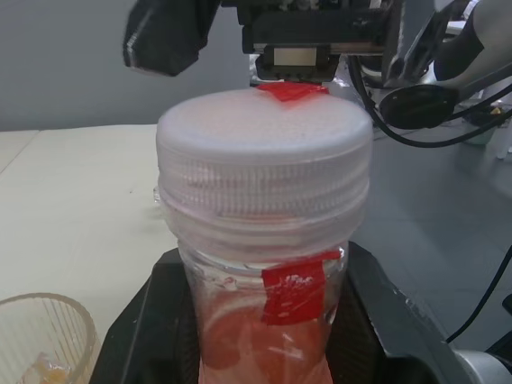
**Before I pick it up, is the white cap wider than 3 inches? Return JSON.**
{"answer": false}

